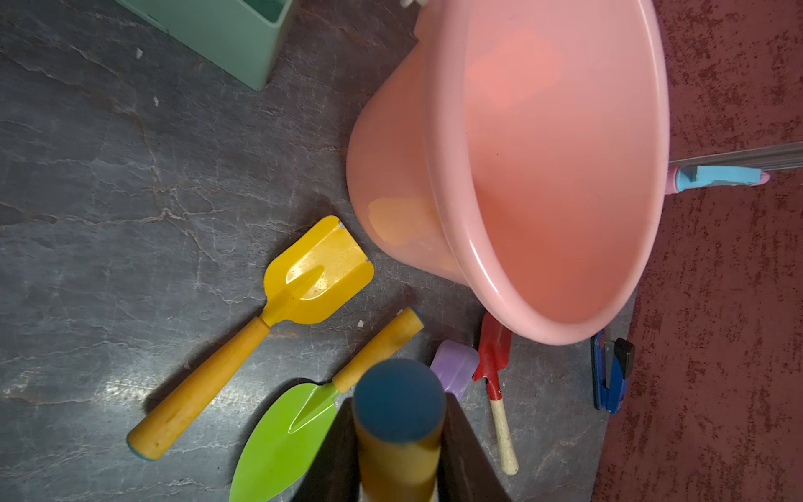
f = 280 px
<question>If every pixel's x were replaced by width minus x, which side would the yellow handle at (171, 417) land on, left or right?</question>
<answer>Right.</answer>
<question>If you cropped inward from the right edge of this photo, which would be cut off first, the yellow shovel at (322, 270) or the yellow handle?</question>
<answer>The yellow shovel.</answer>
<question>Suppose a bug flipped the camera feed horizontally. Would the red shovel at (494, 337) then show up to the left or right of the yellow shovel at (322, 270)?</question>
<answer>Left.</answer>
